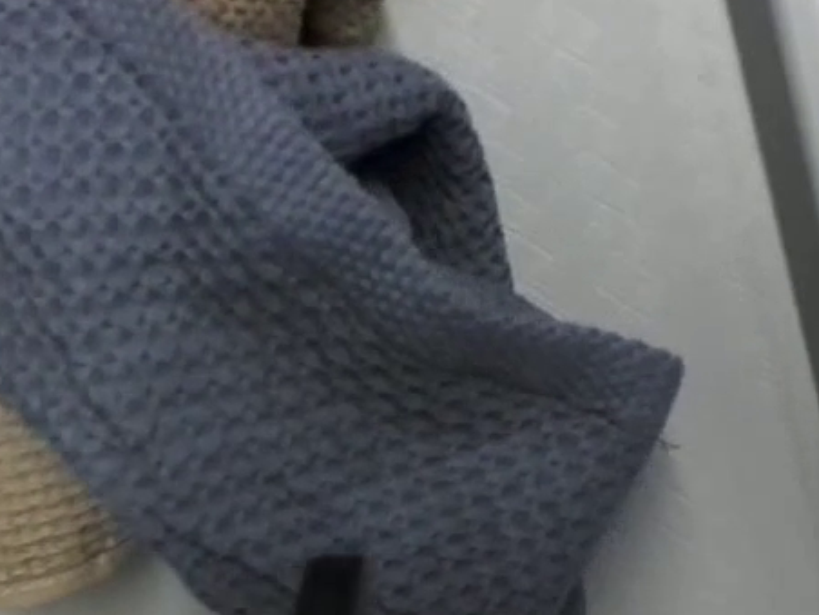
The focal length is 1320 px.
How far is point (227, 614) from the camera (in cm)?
24.9
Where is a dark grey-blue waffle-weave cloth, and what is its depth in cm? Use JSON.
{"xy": [171, 209], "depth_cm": 22.3}
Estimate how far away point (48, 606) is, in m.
0.35
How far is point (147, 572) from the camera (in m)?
0.34
